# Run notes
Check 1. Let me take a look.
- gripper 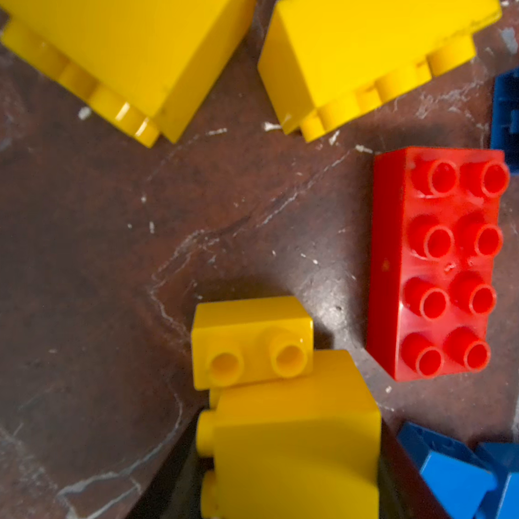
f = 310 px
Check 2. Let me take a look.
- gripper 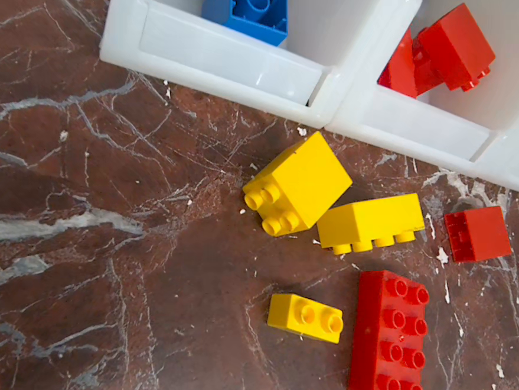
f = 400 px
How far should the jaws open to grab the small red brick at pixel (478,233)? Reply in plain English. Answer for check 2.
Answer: About 4.0 cm, judging by the image.
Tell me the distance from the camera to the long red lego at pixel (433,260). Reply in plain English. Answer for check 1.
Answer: Close to 8.5 cm.
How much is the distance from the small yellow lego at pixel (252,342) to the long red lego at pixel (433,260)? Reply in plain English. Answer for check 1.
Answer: Around 5.3 cm, point to point.
